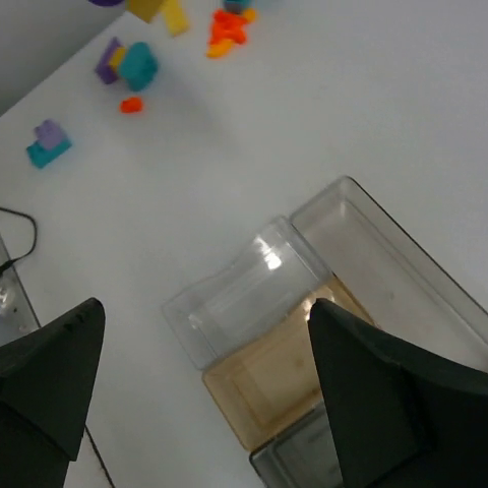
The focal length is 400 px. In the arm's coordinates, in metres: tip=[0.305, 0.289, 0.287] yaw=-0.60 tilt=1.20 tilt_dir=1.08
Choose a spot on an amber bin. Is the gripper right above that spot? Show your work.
Amber bin: pixel (263, 386)
Spot straight below the gripper: (289, 361)
Offset right in the picture ≈ -0.029 m
Offset up in the picture ≈ -0.026 m
Picture right, in the arm's axes = (cos(yaw), sin(yaw)) = (cos(-0.60), sin(-0.60)) = (0.825, -0.565)
Picture up, in the arm's axes = (-sin(yaw), cos(yaw)) = (0.565, 0.825)
Move = offset right × picture right + offset up × picture up = -0.029 × (0.825, -0.565) + (-0.026) × (0.565, 0.825) = (-0.039, -0.005) m
New position = tip + move = (0.305, 0.289) + (-0.039, -0.005) = (0.266, 0.284) m
Distance to move = √((-0.039)² + (-0.005)²) = 0.039 m
Lined up (within 0.02 m)? 0.039 ≥ 0.02, so no
